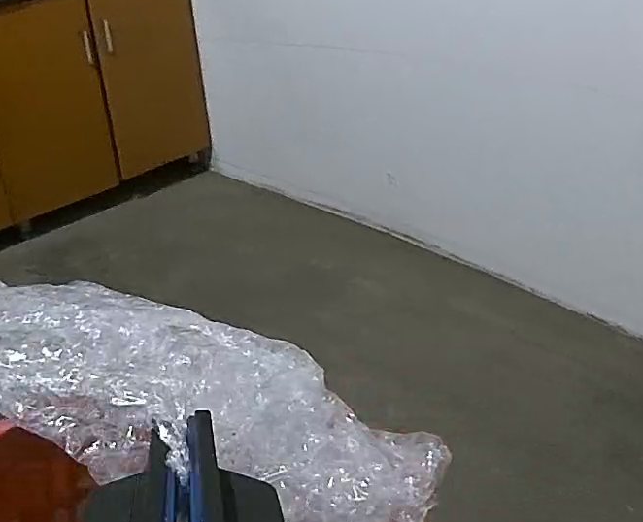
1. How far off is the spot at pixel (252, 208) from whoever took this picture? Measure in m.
1.81
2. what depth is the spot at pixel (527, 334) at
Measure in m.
1.21
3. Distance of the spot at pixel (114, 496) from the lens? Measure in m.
0.08
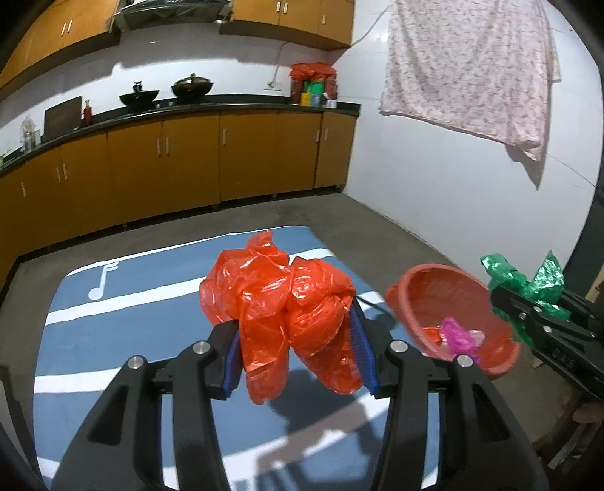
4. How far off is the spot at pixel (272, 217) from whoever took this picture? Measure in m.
1.60
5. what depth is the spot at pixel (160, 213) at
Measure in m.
1.37
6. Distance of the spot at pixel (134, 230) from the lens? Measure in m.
1.30
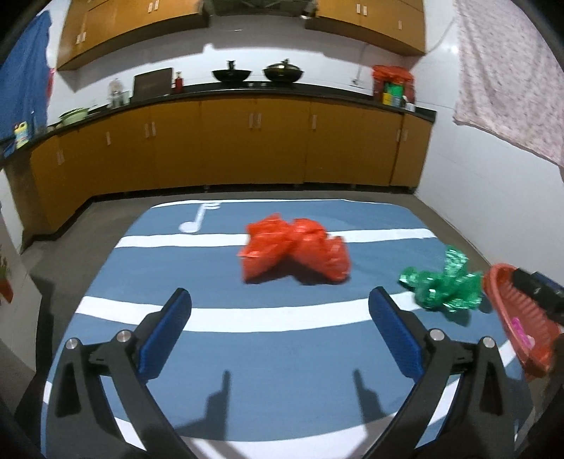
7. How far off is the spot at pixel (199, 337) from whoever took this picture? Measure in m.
0.17
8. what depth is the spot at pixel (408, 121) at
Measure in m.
1.39
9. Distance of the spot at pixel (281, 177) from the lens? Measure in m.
1.58
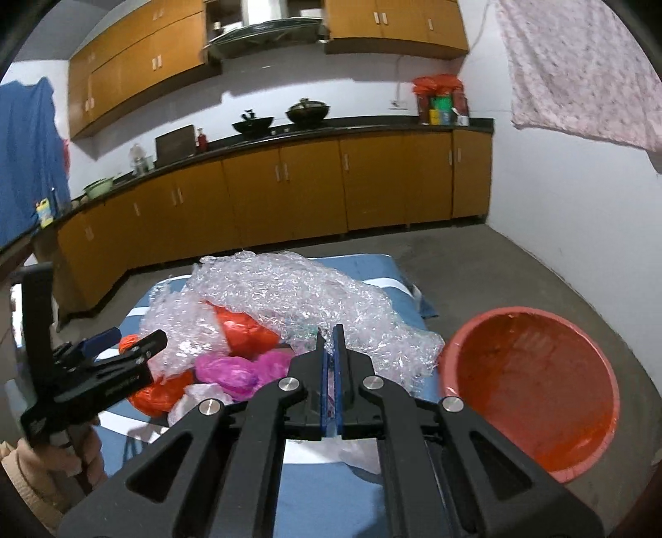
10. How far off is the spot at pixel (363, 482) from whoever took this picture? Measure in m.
0.16
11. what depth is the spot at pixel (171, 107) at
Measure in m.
1.58
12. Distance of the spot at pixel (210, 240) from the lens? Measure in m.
1.67
